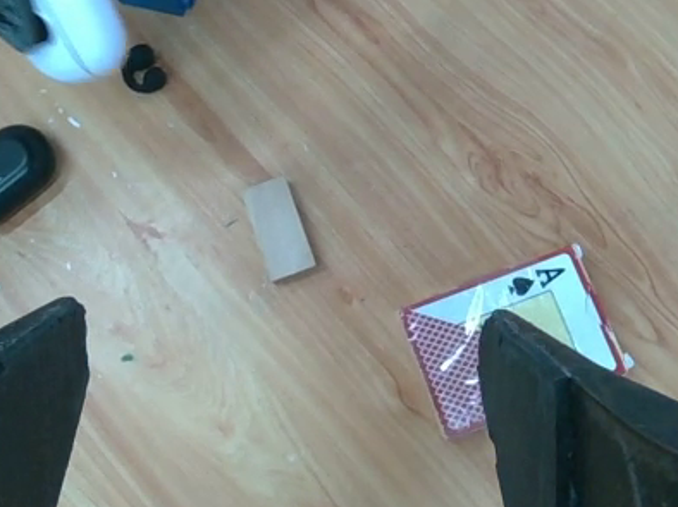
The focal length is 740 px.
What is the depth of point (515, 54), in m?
0.40
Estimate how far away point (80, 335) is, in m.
0.14
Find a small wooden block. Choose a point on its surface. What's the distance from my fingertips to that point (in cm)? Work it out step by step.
Where the fingertips would meet: at (281, 319), depth ≈ 14.9 cm
Small wooden block: at (289, 260), depth ≈ 37.2 cm
Ahead = object depth − fingertip depth = 37.2 − 14.9 = 22.3 cm
Right of the fingertips ≈ -0.5 cm
Down from the fingertips ≈ -0.2 cm
Distance = √(ahead² + right² + down²) = √(22.3² + (-0.5)² + (-0.2)²) = 22.3 cm
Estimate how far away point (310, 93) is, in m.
0.40
